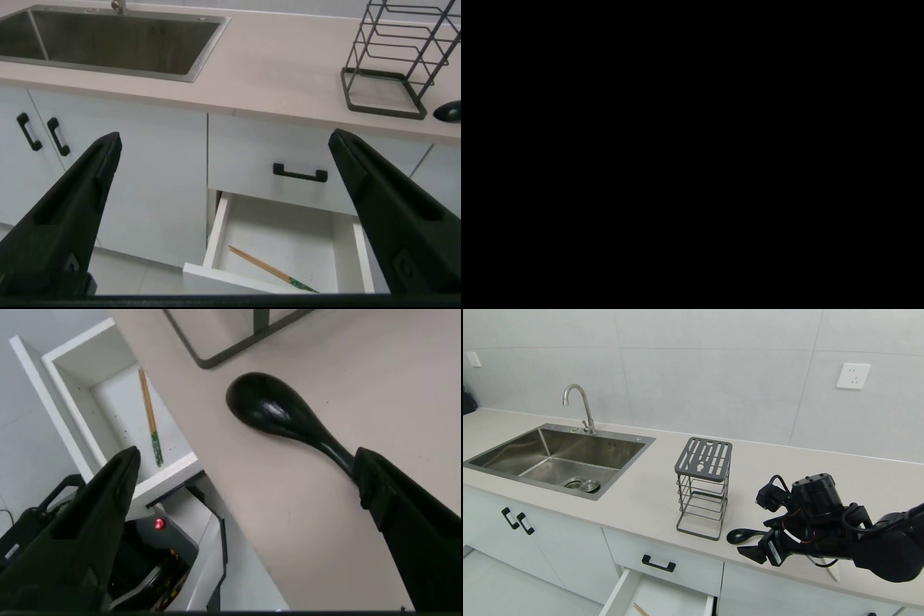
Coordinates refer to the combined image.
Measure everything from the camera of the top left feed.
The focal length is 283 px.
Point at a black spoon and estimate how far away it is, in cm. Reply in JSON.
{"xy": [457, 108], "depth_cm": 45.2}
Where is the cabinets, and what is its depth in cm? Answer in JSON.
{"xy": [132, 171], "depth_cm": 67.2}
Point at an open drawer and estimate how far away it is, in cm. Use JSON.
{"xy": [218, 230], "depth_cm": 62.1}
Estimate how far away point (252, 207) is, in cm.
82.1
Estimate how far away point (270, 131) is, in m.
0.511
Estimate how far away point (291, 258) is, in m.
0.717
